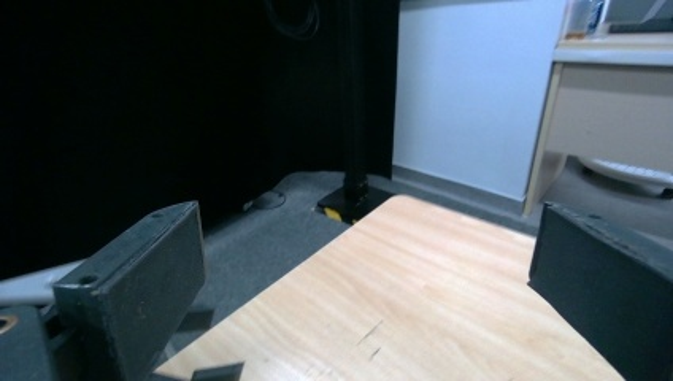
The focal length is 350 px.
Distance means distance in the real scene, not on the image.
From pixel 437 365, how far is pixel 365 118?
1350mm

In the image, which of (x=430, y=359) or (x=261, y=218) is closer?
(x=430, y=359)

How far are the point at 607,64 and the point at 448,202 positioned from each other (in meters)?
0.82

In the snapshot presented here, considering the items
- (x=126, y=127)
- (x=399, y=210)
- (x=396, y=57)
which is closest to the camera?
(x=399, y=210)

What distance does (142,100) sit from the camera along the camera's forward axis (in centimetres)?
113.3

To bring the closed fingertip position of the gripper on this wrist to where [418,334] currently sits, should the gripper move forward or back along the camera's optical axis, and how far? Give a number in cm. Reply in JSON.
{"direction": "forward", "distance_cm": 26.9}

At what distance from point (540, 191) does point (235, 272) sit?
1412 mm

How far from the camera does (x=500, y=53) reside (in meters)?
1.35

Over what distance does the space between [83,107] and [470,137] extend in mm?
1496

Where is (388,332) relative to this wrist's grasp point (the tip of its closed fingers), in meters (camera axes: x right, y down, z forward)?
(0.050, 0.153, 0.273)

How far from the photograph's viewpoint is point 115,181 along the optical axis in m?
1.17

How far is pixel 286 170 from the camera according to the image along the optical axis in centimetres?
168.5

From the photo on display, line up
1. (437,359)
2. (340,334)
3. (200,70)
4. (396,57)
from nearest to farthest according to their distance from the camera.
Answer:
1. (437,359)
2. (340,334)
3. (200,70)
4. (396,57)

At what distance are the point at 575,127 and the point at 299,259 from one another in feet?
3.94

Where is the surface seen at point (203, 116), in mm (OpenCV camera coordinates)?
(-498, -279, 1303)

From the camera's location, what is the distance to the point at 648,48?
3.493 feet

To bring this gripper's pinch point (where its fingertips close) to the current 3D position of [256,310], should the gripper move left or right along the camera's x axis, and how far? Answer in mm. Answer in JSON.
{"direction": "left", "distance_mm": 107}

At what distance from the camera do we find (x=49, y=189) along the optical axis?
1048 millimetres

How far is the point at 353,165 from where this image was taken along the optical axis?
1.65 m

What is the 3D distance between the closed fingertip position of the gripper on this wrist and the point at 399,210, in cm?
50.2

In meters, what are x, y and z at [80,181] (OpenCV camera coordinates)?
(-0.815, -0.027, 1.093)

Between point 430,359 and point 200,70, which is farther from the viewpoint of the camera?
point 200,70

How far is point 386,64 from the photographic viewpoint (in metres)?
1.42

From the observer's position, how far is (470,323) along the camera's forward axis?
0.39m

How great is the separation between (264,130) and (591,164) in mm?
1641

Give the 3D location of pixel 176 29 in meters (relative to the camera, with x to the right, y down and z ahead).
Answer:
(-0.521, -0.529, 1.127)

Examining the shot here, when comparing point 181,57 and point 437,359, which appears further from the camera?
point 181,57
